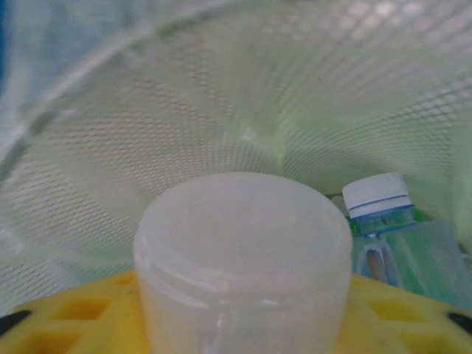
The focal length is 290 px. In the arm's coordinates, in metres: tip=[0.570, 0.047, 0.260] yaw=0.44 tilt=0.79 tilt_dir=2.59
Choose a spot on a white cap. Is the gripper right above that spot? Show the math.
White cap: at (243, 251)
Where the gripper would land: (238, 280)
Error right in the image ≈ 0.017 m
Error up in the image ≈ 0.013 m
Image right, in the arm's axes = (cos(yaw), sin(yaw)) = (cos(0.44), sin(0.44)) = (0.905, 0.426)
Image up, in the arm's axes = (-sin(yaw), cos(yaw)) = (-0.426, 0.905)
Move = error right × image right + error up × image up = 0.017 × (0.905, 0.426) + 0.013 × (-0.426, 0.905) = (0.010, 0.019) m
Target = tip + move = (0.570, 0.047) + (0.010, 0.019) = (0.580, 0.066) m
Distance to move = √(0.010² + 0.019²) = 0.021 m
Lined up (within 0.02 m)? 0.021 ≥ 0.02, so no
